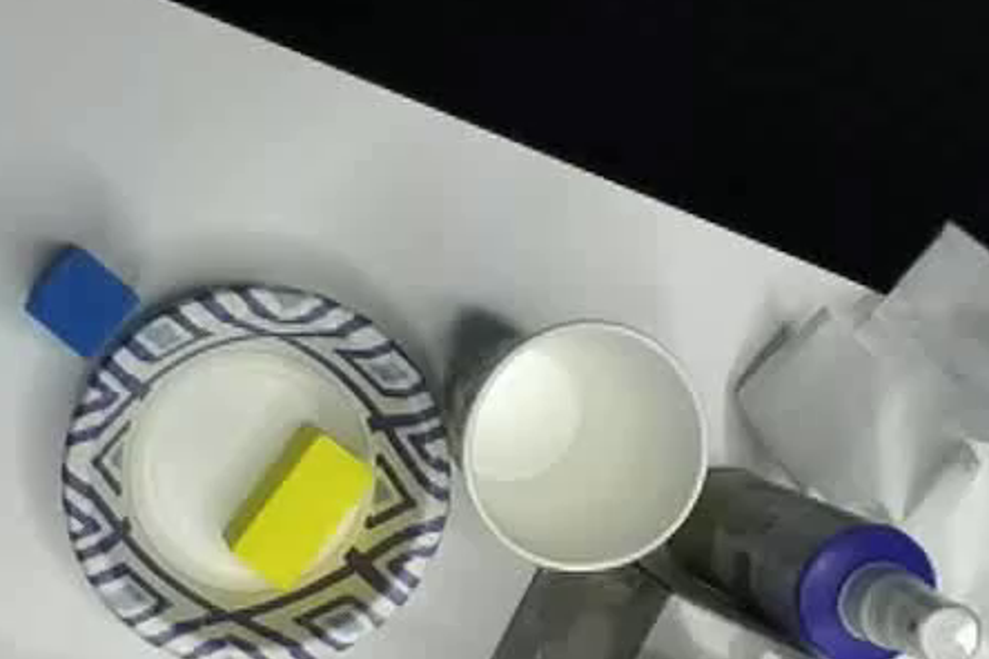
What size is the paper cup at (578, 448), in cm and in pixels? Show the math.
Physical span ≈ 9.2 cm
Edge pixels: (475, 501), (694, 391)
Span in the image = √((694 − 475)² + (501 − 391)²) = 245 px
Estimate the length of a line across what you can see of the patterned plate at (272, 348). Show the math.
Physical span ≈ 15.3 cm
Edge pixels: (61, 477), (451, 477)
Span in the image = 451 − 61 = 390 px
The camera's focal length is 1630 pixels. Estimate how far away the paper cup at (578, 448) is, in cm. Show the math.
Distance from the camera = focal length × physical span / span in the image = 1630 × 9.2 / 245 = 61.2 cm
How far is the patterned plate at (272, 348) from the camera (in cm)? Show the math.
Distance from the camera = focal length × physical span / span in the image = 1630 × 15.3 / 390 = 63.9 cm
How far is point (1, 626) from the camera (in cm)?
66.4
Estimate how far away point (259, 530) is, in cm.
63.8
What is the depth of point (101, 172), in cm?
63.4
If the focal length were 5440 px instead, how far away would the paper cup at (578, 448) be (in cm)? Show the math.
Distance from the camera = focal length × physical span / span in the image = 5440 × 9.2 / 245 = 204.3 cm
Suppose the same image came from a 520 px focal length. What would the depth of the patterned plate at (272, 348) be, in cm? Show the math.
Distance from the camera = focal length × physical span / span in the image = 520 × 15.3 / 390 = 20.4 cm
